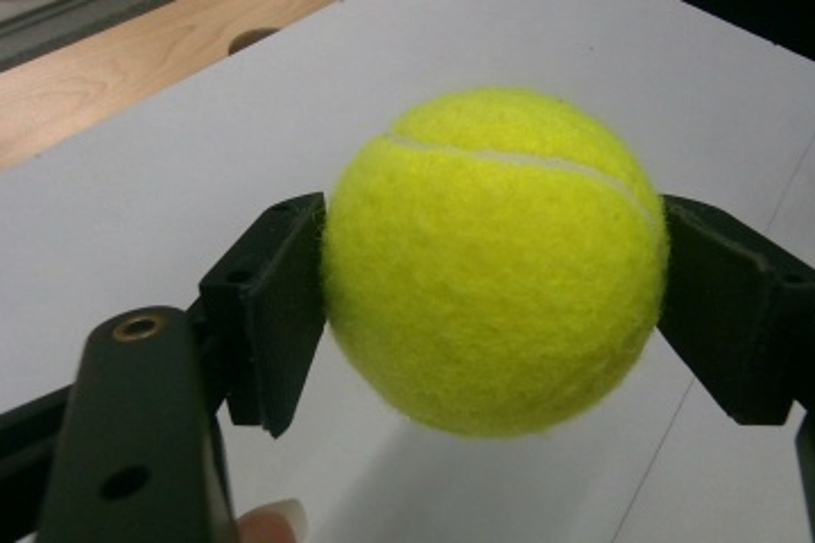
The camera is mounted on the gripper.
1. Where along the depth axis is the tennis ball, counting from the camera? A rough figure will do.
81 millimeters
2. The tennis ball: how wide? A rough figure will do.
67 millimeters
